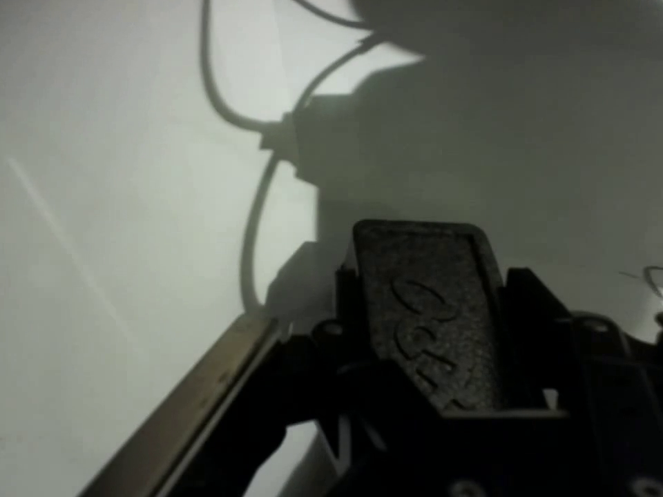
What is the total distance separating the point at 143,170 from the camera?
9.06 inches

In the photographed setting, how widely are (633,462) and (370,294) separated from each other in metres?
0.089

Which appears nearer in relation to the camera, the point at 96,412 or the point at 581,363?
the point at 581,363

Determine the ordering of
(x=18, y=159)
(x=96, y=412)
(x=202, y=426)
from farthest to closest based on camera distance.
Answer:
1. (x=18, y=159)
2. (x=96, y=412)
3. (x=202, y=426)

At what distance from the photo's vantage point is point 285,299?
0.198 m

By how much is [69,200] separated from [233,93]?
90mm

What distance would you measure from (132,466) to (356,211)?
0.492 feet

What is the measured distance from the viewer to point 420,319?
15.0 cm

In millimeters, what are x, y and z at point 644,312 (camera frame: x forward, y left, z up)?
(188, -118, -24)

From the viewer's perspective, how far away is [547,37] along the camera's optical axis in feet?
0.867

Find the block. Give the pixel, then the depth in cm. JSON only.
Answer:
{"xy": [424, 256], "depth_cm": 16.5}

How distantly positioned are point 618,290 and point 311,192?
129 mm

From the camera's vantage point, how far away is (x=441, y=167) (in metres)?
0.226

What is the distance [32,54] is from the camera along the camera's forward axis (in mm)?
264

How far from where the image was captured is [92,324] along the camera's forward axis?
0.634 ft

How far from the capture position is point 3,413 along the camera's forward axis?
17.7cm

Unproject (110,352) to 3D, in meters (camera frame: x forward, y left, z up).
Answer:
(0.187, 0.081, -0.038)

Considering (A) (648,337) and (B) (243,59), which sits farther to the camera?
(B) (243,59)
